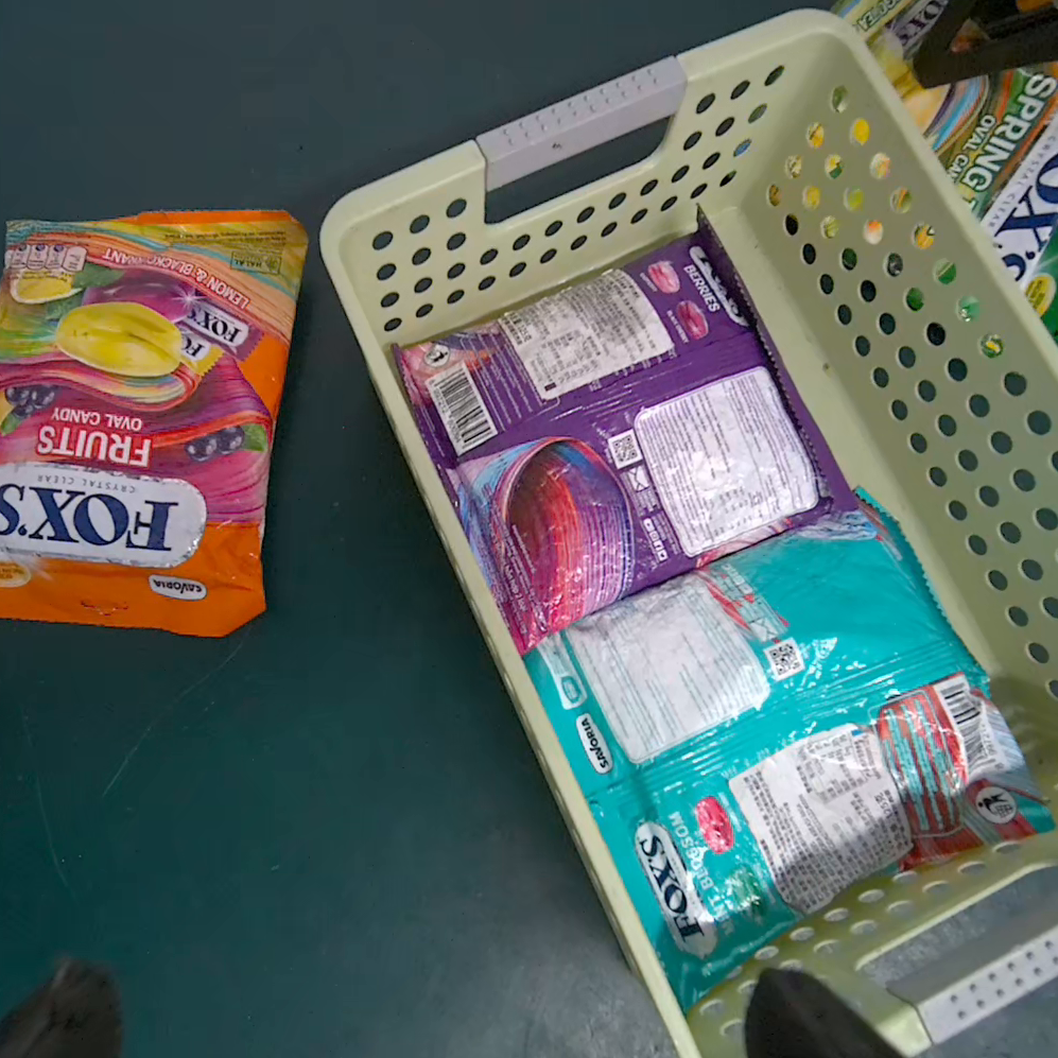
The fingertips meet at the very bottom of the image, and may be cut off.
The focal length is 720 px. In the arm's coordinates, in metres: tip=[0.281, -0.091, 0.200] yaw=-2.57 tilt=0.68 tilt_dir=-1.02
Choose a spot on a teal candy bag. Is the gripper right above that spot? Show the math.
Teal candy bag: at (774, 713)
Spot straight below the gripper: (424, 852)
Offset right in the image ≈ 0.128 m
Offset up in the image ≈ 0.049 m
Image right, in the arm's axes = (cos(yaw), sin(yaw)) = (cos(-2.57), sin(-2.57)) = (-0.841, -0.541)
Image up, in the arm's axes = (-sin(yaw), cos(yaw)) = (0.541, -0.841)
Move = offset right × image right + offset up × image up = 0.128 × (-0.841, -0.541) + 0.049 × (0.541, -0.841) = (-0.081, -0.110) m
Goal = tip + move = (0.281, -0.091) + (-0.081, -0.110) = (0.200, -0.201) m
Distance to move = √((-0.081)² + (-0.110)²) = 0.137 m
Lined up (within 0.02 m)? 0.137 ≥ 0.02, so no
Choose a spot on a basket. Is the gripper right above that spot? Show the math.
Basket: at (950, 408)
Spot straight below the gripper: (424, 852)
Offset right in the image ≈ 0.200 m
Offset up in the image ≈ 0.156 m
Image right, in the arm's axes = (cos(yaw), sin(yaw)) = (cos(-2.57), sin(-2.57)) = (-0.841, -0.541)
Image up, in the arm's axes = (-sin(yaw), cos(yaw)) = (0.541, -0.841)
Move = offset right × image right + offset up × image up = 0.200 × (-0.841, -0.541) + 0.156 × (0.541, -0.841) = (-0.084, -0.239) m
Goal = tip + move = (0.281, -0.091) + (-0.084, -0.239) = (0.197, -0.330) m
Distance to move = √((-0.084)² + (-0.239)²) = 0.253 m
Lined up (within 0.02 m)? 0.253 ≥ 0.02, so no
